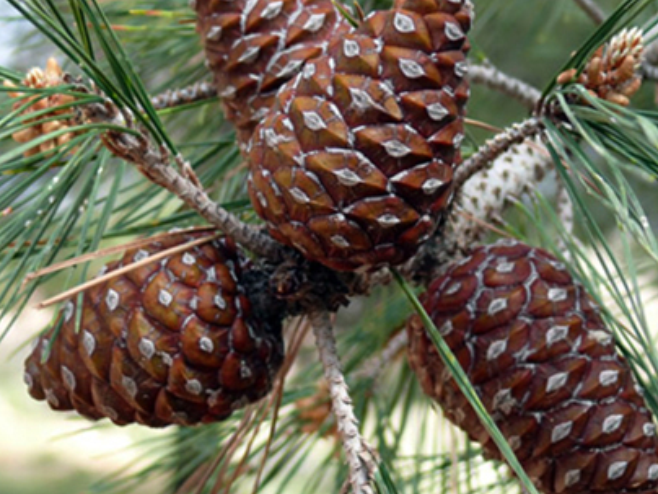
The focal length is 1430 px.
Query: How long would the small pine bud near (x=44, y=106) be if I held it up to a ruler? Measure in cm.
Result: Best guess, 2.4 cm.
